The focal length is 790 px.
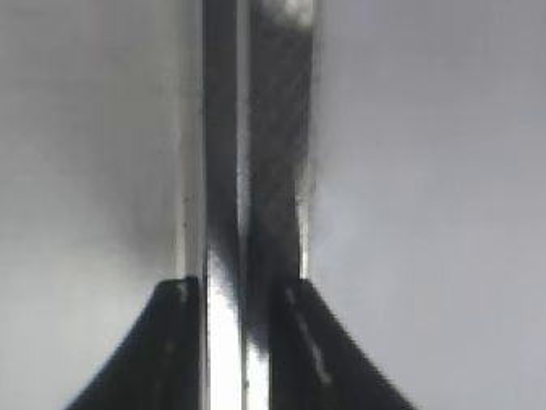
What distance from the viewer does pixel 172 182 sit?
0.423 ft

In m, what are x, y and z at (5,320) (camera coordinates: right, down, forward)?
(-0.046, 0.020, 0.136)

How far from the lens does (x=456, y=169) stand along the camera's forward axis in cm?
13.5

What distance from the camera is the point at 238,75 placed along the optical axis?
0.113m

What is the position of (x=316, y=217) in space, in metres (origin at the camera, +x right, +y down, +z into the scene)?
(0.007, 0.002, 0.133)

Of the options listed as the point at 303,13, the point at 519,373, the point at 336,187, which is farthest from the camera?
the point at 519,373

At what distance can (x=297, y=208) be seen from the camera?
12.4 centimetres

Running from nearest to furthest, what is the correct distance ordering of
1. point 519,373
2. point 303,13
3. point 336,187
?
point 303,13, point 336,187, point 519,373

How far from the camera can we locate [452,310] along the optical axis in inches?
5.81

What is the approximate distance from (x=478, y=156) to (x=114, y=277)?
64 millimetres

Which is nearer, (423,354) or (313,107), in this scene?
(313,107)

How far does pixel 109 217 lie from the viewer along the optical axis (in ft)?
0.428

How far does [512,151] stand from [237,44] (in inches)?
2.05

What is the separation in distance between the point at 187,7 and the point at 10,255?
51 mm

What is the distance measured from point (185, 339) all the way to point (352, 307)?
0.165 feet

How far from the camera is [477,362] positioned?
154mm

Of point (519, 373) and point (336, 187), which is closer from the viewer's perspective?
point (336, 187)

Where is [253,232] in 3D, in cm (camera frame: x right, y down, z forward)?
(-0.3, 0.4, 12.3)

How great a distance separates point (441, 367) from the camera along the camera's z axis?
0.153 meters

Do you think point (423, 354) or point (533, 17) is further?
point (423, 354)

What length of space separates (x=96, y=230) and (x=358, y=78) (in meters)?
0.049

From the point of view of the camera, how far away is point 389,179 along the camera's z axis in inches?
5.26

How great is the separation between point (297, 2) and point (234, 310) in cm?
4.9
